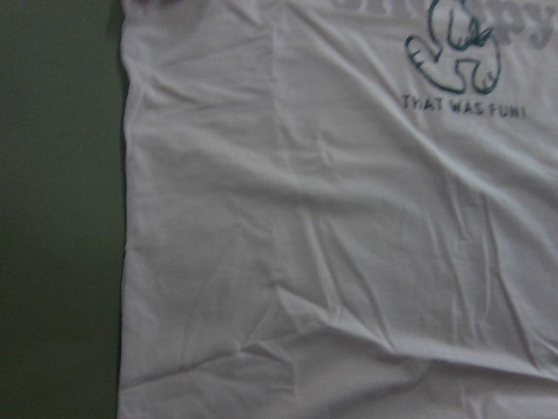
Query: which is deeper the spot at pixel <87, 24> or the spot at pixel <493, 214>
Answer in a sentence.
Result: For the spot at pixel <87, 24> versus the spot at pixel <493, 214>, the deeper object is the spot at pixel <493, 214>.
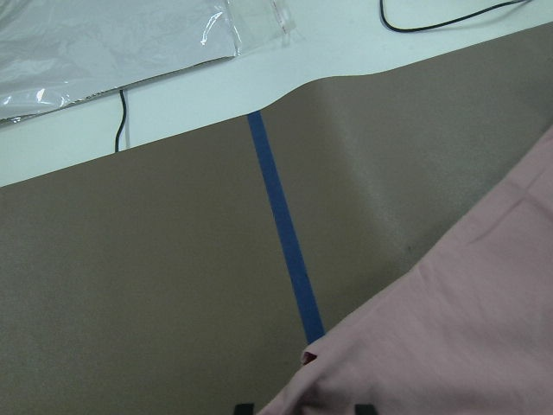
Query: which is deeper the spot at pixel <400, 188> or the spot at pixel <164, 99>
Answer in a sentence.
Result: For the spot at pixel <400, 188> versus the spot at pixel <164, 99>, the deeper object is the spot at pixel <164, 99>.
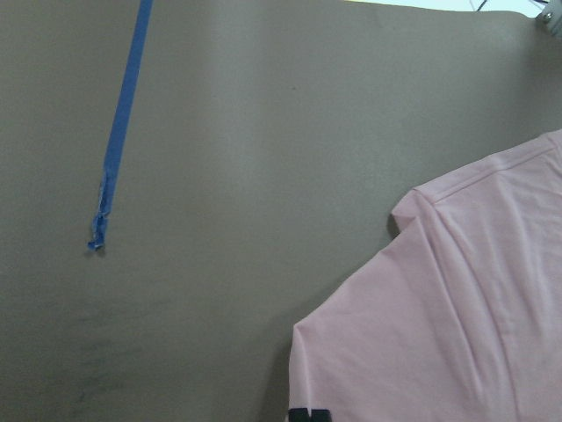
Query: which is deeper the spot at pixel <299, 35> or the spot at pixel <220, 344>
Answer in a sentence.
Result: For the spot at pixel <299, 35> versus the spot at pixel <220, 344>, the deeper object is the spot at pixel <299, 35>.
